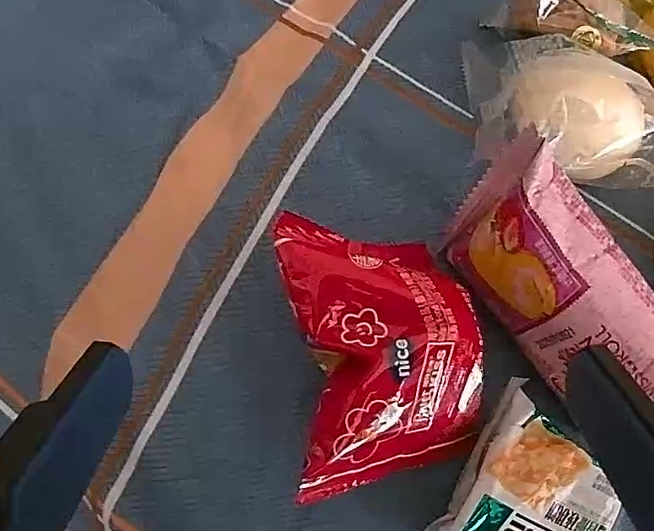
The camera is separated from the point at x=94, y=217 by 7.0 inches.
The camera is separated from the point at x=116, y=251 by 6.9 inches.
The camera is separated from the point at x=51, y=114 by 7.4 inches.
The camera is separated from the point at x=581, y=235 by 5.5 inches.
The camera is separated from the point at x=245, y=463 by 6.4 inches.
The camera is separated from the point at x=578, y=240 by 5.4 inches.
